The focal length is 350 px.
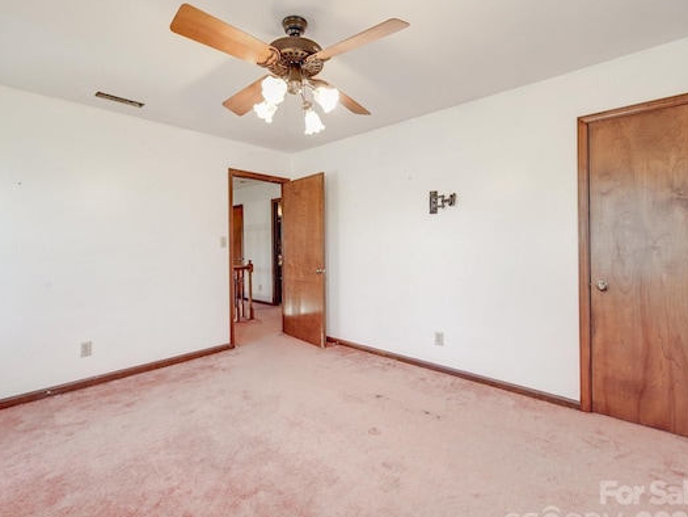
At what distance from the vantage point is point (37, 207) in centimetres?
266

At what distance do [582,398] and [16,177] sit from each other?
4621 mm

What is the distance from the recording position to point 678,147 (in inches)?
92.8

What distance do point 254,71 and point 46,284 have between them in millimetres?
2434

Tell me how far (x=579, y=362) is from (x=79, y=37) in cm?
396

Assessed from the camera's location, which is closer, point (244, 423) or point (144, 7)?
point (144, 7)

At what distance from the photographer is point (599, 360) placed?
267cm

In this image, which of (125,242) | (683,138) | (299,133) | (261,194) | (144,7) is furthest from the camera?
(261,194)

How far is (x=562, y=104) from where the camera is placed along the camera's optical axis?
2.73 meters

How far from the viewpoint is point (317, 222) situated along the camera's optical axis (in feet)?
13.6

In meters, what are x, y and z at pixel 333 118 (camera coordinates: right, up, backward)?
(-0.12, 1.41, -3.45)

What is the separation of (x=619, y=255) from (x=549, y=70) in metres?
1.40

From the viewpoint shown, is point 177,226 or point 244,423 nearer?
point 244,423

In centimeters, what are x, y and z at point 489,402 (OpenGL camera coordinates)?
(110, -109, -285)

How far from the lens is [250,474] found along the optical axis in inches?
75.2

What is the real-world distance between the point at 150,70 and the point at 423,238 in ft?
8.93

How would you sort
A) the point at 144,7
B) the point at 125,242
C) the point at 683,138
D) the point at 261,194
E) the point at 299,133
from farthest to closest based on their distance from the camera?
the point at 261,194, the point at 299,133, the point at 125,242, the point at 683,138, the point at 144,7

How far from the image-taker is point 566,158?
2732mm

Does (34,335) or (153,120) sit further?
(153,120)

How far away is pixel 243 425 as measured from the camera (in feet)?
7.88

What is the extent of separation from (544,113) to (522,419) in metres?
2.27

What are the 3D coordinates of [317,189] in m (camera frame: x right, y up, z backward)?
(-0.33, 0.83, -4.14)

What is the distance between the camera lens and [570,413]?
2.69 m
